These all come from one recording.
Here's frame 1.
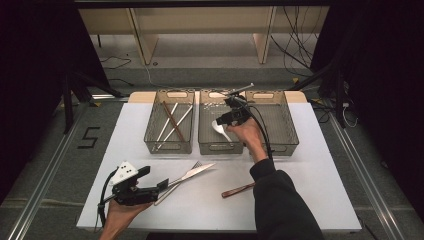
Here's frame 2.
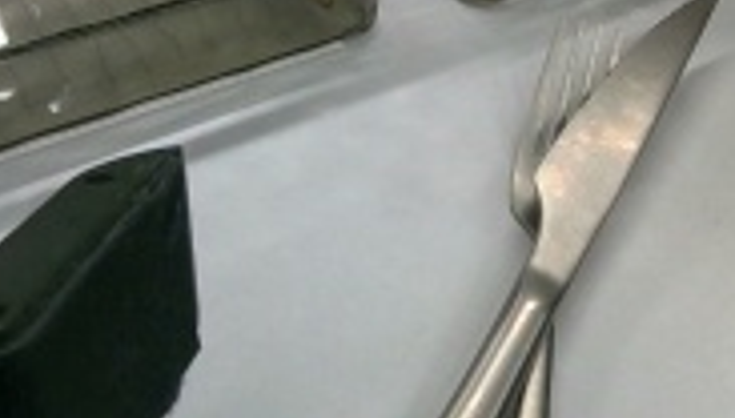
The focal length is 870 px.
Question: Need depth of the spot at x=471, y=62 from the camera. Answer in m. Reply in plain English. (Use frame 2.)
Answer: Maybe 0.261m.

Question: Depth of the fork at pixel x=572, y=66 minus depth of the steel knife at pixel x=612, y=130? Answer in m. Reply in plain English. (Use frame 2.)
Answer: About 0.044m further away.

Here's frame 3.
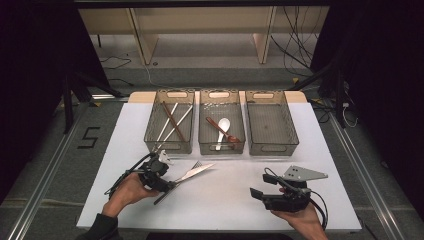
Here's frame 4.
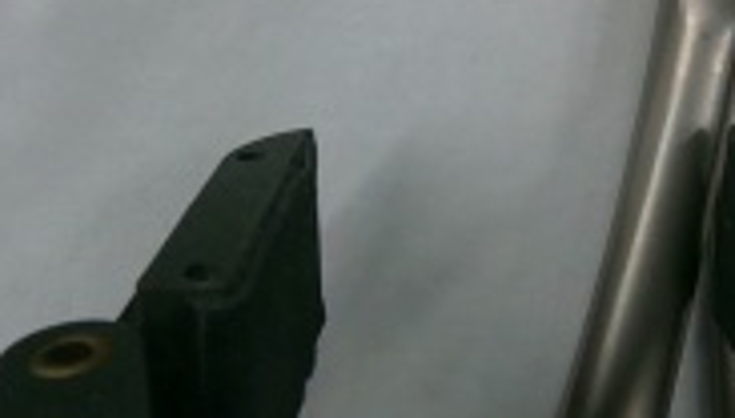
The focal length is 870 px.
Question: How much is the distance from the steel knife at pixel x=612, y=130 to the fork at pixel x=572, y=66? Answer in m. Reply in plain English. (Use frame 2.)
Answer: ~0.050m

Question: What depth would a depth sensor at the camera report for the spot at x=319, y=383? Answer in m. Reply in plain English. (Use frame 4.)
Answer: Maybe 0.122m.

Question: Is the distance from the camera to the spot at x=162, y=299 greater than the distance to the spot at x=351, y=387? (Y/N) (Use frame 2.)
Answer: N

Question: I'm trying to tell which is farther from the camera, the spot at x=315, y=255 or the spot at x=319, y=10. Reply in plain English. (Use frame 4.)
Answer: The more distant is the spot at x=319, y=10.

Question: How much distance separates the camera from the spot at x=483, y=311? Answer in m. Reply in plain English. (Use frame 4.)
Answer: That's 0.119m.

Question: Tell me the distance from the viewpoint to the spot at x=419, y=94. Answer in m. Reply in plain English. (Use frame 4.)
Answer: 0.122m or so.

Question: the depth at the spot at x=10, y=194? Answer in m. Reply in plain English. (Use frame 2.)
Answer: That's 0.216m.

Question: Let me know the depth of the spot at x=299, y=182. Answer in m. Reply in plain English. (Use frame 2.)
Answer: About 0.226m from the camera.

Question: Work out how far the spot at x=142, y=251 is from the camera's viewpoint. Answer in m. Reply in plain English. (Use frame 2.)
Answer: About 0.080m.

